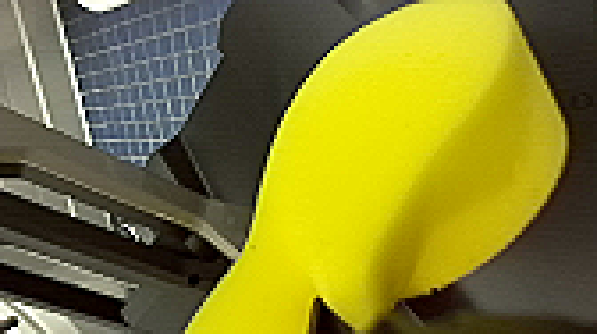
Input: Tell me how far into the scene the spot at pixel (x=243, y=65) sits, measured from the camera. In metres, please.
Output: 0.354 metres
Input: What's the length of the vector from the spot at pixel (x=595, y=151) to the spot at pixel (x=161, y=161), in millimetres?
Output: 468 millimetres
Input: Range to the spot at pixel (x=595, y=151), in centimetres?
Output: 18.5 centimetres
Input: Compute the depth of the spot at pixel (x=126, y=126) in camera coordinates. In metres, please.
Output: 0.946 metres
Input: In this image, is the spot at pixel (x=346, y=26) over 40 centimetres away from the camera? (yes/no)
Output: no
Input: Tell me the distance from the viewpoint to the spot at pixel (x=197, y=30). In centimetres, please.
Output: 72.0 centimetres
